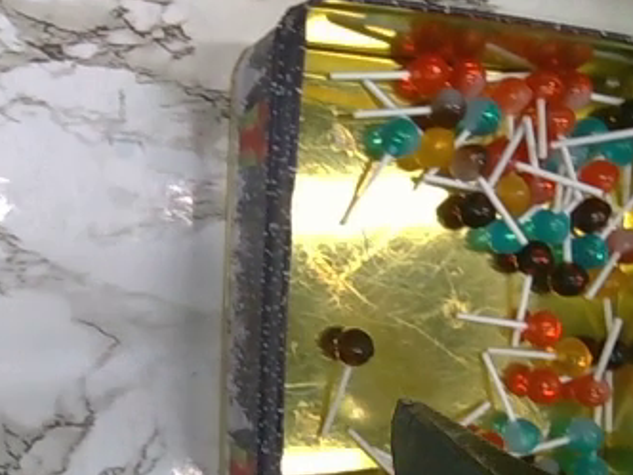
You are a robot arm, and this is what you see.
Q: camera to pixel <557, 386> distance pls
Tell me briefly.
A: Roughly 302 mm.
Q: Depth estimate for the open gold tin at <256, 281>, please. Answer in a sentence.
A: It's roughly 233 mm from the lens.
Q: does pixel <481, 309> exceed 600 mm in distance from the camera
A: no
Q: What is the depth value of pixel <443, 289>? Answer in a sentence.
A: The camera is 295 mm from pixel <443, 289>.
